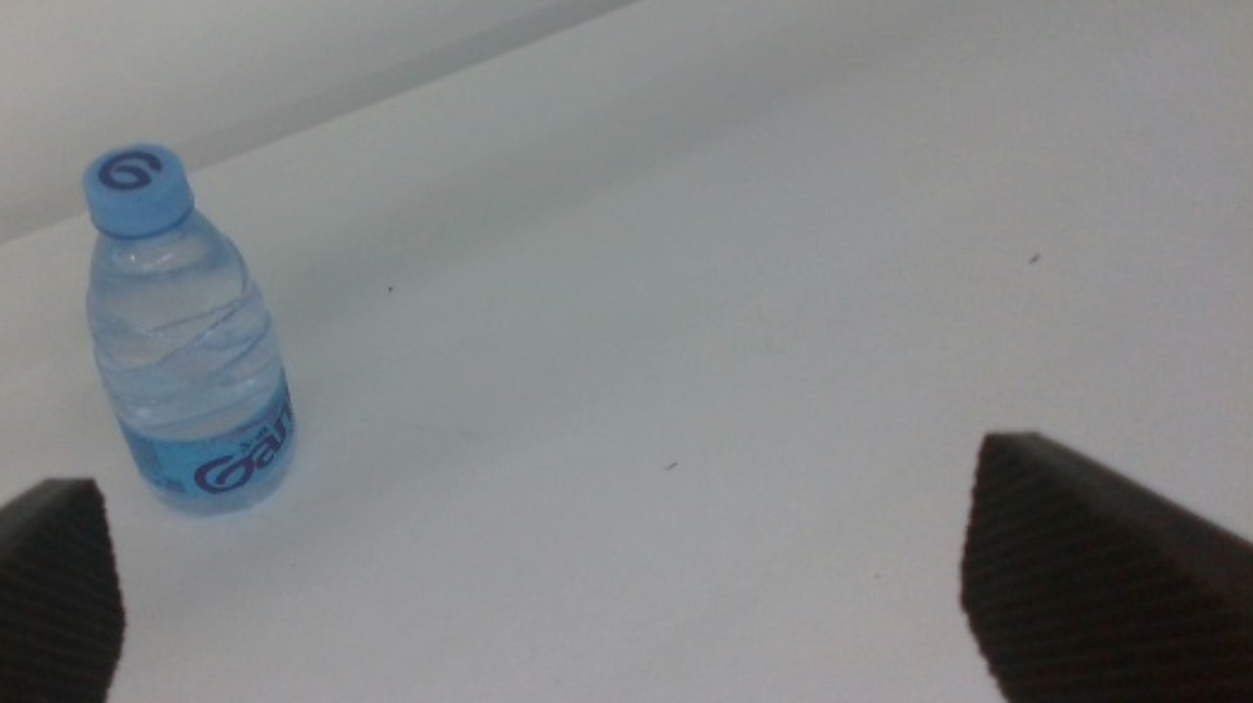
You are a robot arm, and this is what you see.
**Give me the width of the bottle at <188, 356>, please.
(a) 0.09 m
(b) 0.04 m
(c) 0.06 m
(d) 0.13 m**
(c) 0.06 m

